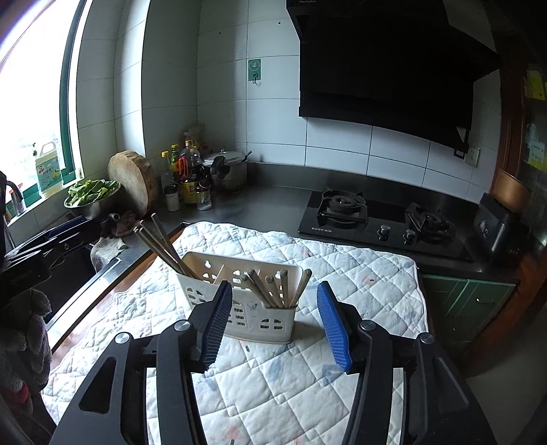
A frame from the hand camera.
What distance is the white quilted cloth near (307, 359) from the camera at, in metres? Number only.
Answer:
0.323
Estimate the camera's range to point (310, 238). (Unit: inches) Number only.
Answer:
28.0
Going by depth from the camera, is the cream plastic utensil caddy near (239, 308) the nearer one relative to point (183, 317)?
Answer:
Yes.
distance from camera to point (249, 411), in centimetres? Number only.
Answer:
23.7
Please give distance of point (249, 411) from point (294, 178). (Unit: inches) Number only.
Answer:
41.5
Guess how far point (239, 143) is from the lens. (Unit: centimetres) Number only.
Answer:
112.8
